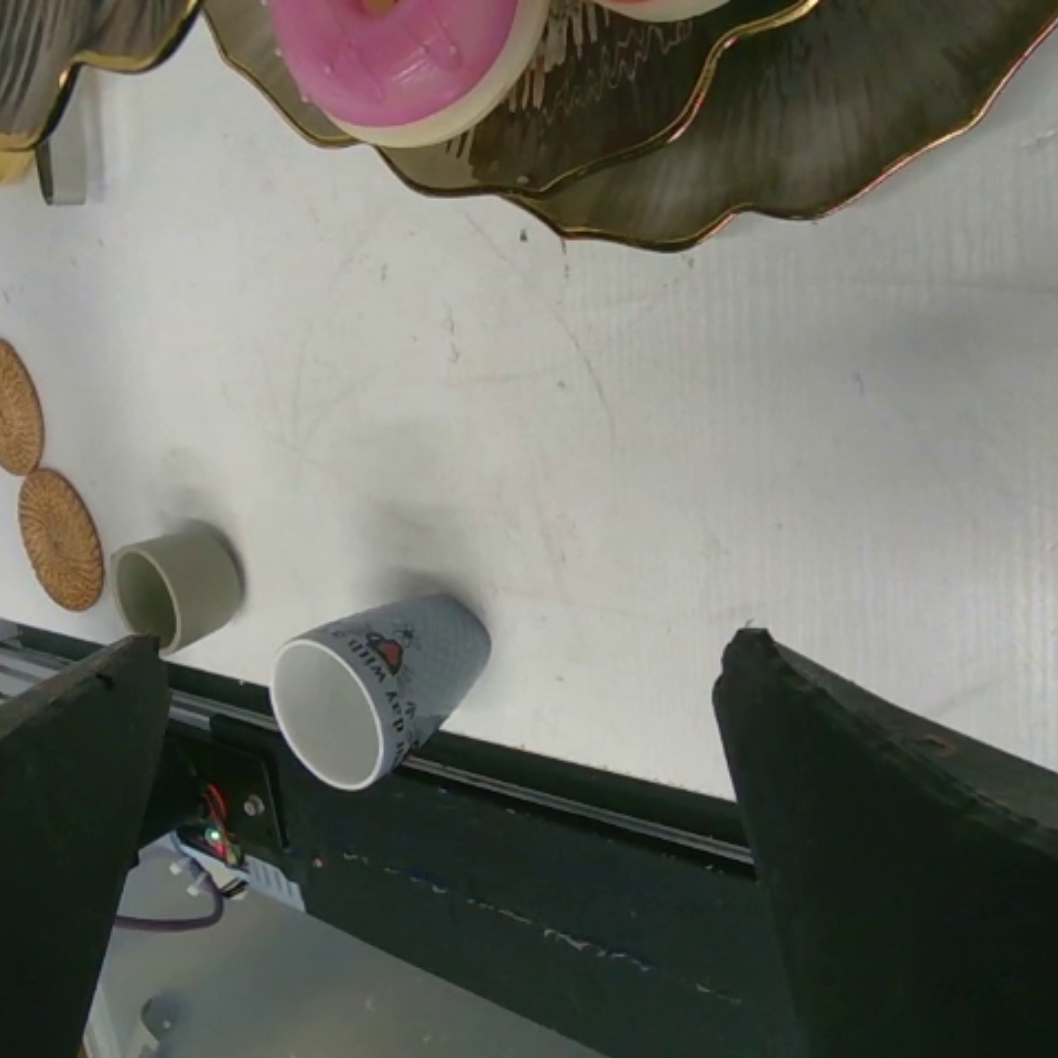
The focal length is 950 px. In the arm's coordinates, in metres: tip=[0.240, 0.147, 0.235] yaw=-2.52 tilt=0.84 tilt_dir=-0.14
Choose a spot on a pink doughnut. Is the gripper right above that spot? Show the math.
Pink doughnut: at (404, 67)
Going straight down, the gripper lands at: (876, 413)
Offset right in the picture ≈ -0.066 m
Offset up in the picture ≈ 0.095 m
Picture right, in the arm's axes = (cos(yaw), sin(yaw)) = (cos(-2.52), sin(-2.52)) = (-0.813, -0.582)
Picture up, in the arm's axes = (-sin(yaw), cos(yaw)) = (0.582, -0.813)
Move = offset right × picture right + offset up × picture up = -0.066 × (-0.813, -0.582) + 0.095 × (0.582, -0.813) = (0.109, -0.039) m
Target = tip + move = (0.240, 0.147) + (0.109, -0.039) = (0.349, 0.108) m
Distance to move = √(0.109² + (-0.039)²) = 0.116 m
Lined up (within 0.02 m)? 0.116 ≥ 0.02, so no
